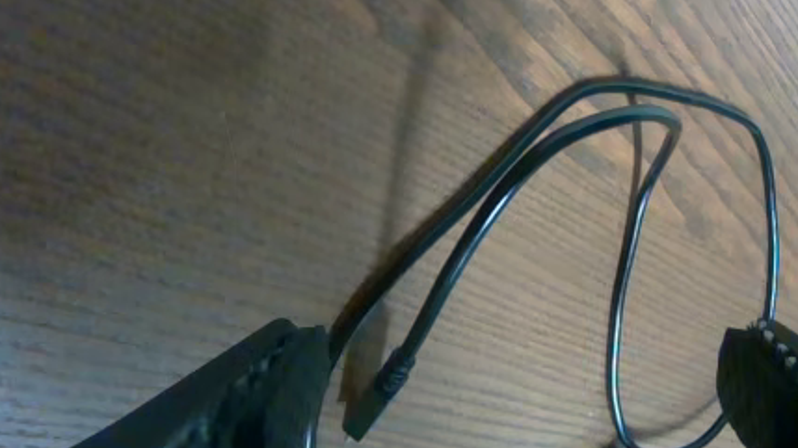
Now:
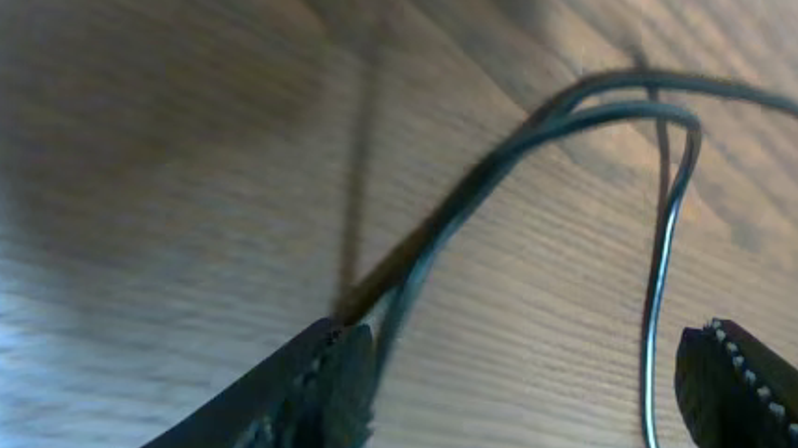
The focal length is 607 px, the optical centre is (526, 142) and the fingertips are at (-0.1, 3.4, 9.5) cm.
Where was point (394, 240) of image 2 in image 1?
[421, 214]
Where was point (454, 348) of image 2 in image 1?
[462, 311]
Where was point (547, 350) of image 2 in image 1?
[535, 316]
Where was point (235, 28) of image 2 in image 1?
[307, 23]
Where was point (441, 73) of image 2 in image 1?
[467, 71]
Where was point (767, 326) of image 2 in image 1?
[712, 305]
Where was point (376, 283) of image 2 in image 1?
[404, 251]
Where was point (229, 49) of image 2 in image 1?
[302, 40]
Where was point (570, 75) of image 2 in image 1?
[568, 77]
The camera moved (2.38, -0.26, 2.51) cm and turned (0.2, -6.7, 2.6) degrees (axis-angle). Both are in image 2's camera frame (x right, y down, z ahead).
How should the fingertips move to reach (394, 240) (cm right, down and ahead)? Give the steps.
Match in image 1: (421, 214)
Lens distortion: small
Corrected for the turn = (421, 214) rotated by (-0.2, 6.7, -2.6) degrees = (496, 218)
Disparity in x = 496 − 394 = 102 px
Pixels from centre = 496 − 526 = -30 px
Depth = (focal length × move right − pixels from centre × move ahead) ÷ disparity = (607 × 2.38 − (-30) × 2.51) ÷ 102 = (1444.66 − (-75.3)) ÷ 102 = 1519.96 ÷ 102 = 14.9 cm
Right of the camera = (x − centre x) × depth ÷ focal length = (394 − 526) × 14.9 ÷ 607 = -3.2 cm
Down from the camera = (y − centre y) × depth ÷ focal length = (240 − 142) × 14.9 ÷ 607 = 2.4 cm
Offset = (right, down, depth) − fingertips = (-3.2, 2.4, 14.9) − (-0.1, 3.4, 9.5) = (-3.1, -1.0, 5.4) cm
Between the fingers? no
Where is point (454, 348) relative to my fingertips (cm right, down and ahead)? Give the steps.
Match in image 1: (462, 311)
Lens distortion: small
Corrected for the turn = (462, 311) rotated by (-0.2, 6.7, -2.6) degrees = (541, 314)
Disparity in x = 541 − 454 = 87 px
Pixels from centre = 541 − 526 = 15 px
Depth = (focal length × move right − pixels from centre × move ahead) ÷ disparity = (607 × 2.38 − 15 × 2.51) ÷ 87 = (1444.66 − 37.65) ÷ 87 = 1407.01 ÷ 87 = 16.2 cm
Right of the camera = (x − centre x) × depth ÷ focal length = (454 − 526) × 16.2 ÷ 607 = -1.9 cm
Down from the camera = (y − centre y) × depth ÷ focal length = (348 − 142) × 16.2 ÷ 607 = 5.5 cm
Offset = (right, down, depth) − fingertips = (-1.9, 5.5, 16.2) − (-0.1, 3.4, 9.5) = (-1.8, 2.1, 6.7) cm
Between the fingers? no
